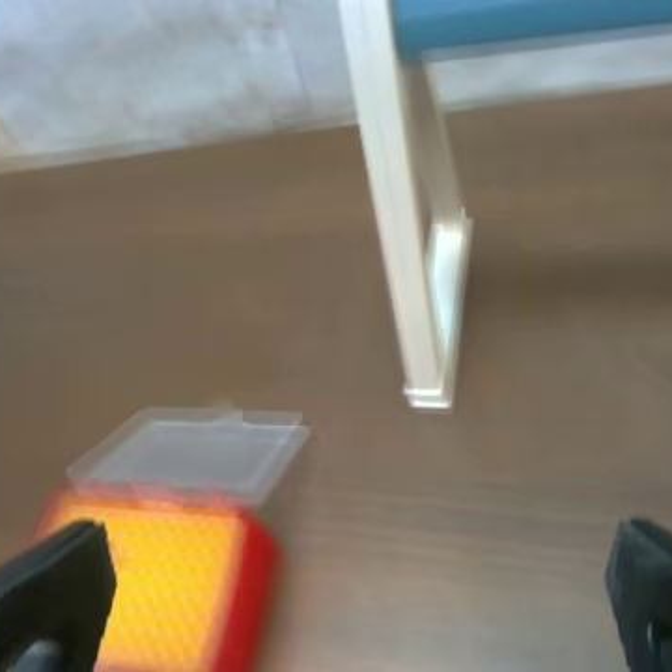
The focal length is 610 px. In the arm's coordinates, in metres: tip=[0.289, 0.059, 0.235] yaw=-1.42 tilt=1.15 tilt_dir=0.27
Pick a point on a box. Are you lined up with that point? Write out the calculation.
Box: pixel (148, 549)
Spot straight below the gripper: below the picture
Offset right in the picture ≈ -0.167 m
Offset up in the picture ≈ 0.067 m
Picture right, in the arm's axes = (cos(yaw), sin(yaw)) = (cos(-1.42), sin(-1.42)) = (0.150, -0.989)
Picture up, in the arm's axes = (-sin(yaw), cos(yaw)) = (0.989, 0.150)
Move = offset right * picture right + offset up * picture up = -0.167 * (0.150, -0.989) + 0.067 * (0.989, 0.150) = (0.041, 0.175) m
New position = tip + move = (0.289, 0.059) + (0.041, 0.175) = (0.330, 0.234) m
Distance to move = sqrt(0.041^2 + 0.175^2) = 0.180 m
Lined up (within 0.02 m)? 0.180 >= 0.02, so no
